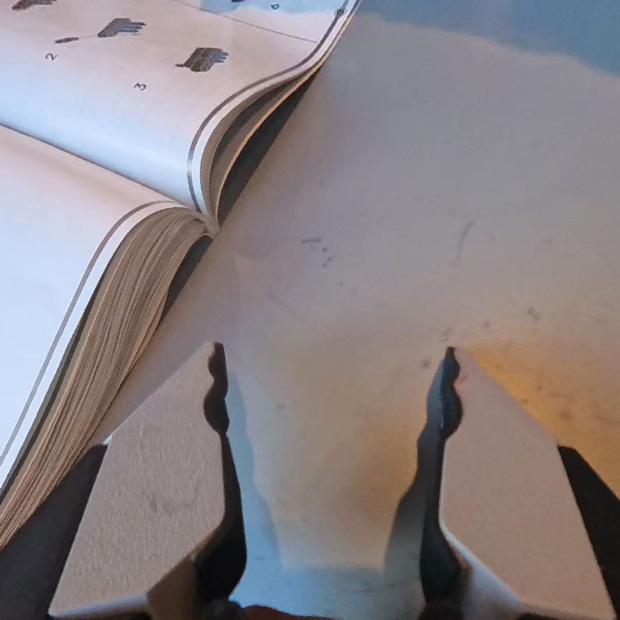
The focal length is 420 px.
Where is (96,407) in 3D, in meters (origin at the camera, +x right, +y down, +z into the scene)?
(-0.084, 0.041, 0.169)

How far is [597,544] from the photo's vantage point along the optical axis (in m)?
0.060

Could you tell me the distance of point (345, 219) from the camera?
0.188 m

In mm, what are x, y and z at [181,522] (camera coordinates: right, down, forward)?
(-22, 37, 69)

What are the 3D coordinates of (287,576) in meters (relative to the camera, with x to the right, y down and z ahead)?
(-0.007, 0.092, 0.131)

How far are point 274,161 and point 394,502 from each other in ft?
0.524

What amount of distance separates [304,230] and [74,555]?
15.0cm

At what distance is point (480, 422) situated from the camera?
0.296 feet

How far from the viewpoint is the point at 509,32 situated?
21.0 centimetres

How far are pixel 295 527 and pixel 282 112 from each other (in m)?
0.188

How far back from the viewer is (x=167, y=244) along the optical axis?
0.176m

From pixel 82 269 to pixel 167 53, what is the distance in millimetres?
110

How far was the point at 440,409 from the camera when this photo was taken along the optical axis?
144 millimetres

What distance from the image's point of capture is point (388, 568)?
0.124 m

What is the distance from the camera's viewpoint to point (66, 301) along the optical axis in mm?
157

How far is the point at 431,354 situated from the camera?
6.04 inches
